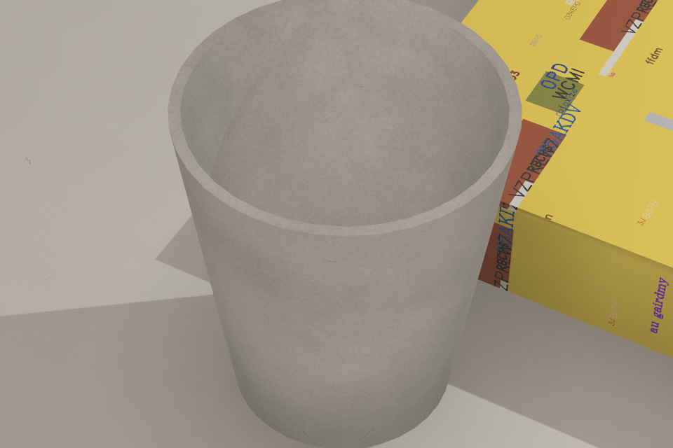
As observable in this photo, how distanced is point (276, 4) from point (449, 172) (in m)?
0.063

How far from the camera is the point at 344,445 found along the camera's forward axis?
0.517 meters

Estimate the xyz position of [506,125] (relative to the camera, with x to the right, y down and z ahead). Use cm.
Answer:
(4.0, -2.3, 46.9)

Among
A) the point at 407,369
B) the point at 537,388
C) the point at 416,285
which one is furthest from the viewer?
the point at 537,388

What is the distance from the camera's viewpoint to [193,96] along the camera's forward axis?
480mm

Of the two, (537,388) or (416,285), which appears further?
(537,388)

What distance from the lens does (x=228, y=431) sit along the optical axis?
522 millimetres

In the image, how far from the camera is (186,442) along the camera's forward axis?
0.520 meters

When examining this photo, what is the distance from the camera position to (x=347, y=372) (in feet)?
1.597

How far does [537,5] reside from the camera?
0.590 metres

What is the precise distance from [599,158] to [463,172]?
0.057 meters

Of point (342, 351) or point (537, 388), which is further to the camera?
point (537, 388)

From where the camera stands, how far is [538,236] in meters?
0.535

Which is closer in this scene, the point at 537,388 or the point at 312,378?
the point at 312,378

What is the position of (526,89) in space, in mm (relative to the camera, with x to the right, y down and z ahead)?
(54, -39, 565)

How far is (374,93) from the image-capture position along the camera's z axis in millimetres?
512

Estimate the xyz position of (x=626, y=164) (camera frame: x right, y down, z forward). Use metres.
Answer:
(0.080, -0.016, 0.544)

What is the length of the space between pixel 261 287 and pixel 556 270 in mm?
107

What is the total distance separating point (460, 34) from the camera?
0.487m

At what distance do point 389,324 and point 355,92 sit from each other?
0.234 feet

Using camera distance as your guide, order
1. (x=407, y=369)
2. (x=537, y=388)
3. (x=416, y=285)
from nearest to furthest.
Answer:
1. (x=416, y=285)
2. (x=407, y=369)
3. (x=537, y=388)

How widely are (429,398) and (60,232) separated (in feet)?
0.411

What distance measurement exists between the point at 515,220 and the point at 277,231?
11.0 centimetres
